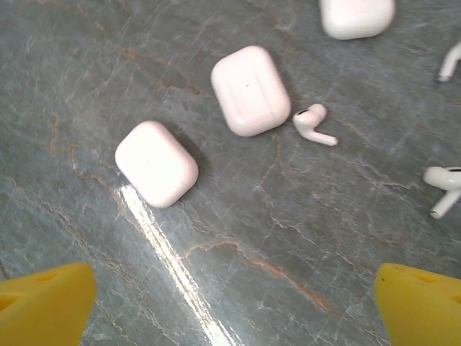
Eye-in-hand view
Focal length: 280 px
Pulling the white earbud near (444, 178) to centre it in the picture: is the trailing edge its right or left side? right
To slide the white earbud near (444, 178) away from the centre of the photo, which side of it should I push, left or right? left
